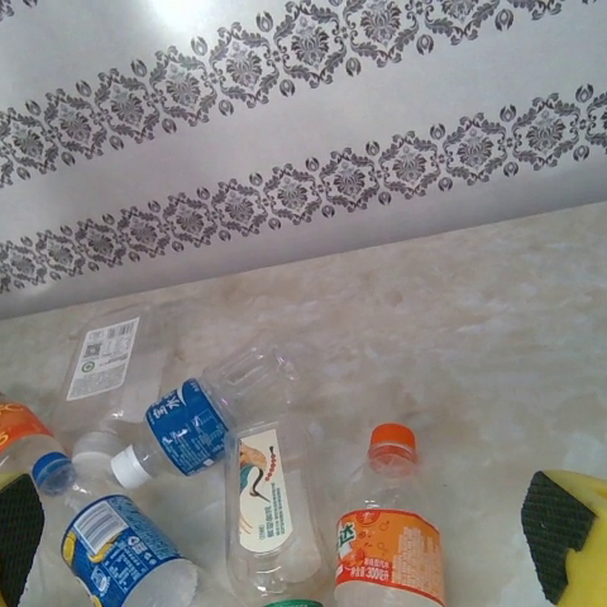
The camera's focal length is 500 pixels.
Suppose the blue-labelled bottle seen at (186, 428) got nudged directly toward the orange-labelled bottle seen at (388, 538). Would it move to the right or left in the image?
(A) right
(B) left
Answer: A
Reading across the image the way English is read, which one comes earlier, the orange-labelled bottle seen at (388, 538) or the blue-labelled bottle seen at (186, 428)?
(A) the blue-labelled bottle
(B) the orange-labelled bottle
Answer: A
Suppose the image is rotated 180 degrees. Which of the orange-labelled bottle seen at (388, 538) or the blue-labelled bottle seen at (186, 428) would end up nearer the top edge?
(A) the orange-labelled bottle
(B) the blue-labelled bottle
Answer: A
